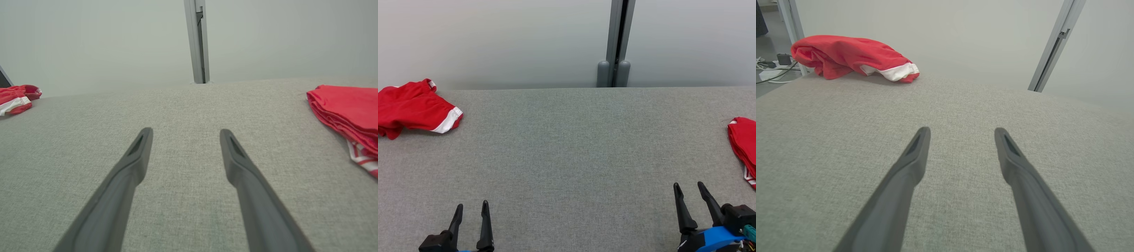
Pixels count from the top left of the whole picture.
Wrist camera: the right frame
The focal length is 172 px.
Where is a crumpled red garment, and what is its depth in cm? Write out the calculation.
Pixel: (849, 55)
Opposite edges: (792, 55), (911, 61)
Size in pixels = sqrt((911 - 792)^2 + (61 - 55)^2) = 119 px
Real size: about 21.5 cm
Depth = focal length * real size / size in pixels = 172 * 21.5 / 119 = 31.1 cm
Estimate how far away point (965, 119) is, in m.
0.27
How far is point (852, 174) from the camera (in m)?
0.17
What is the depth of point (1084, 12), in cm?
57.0
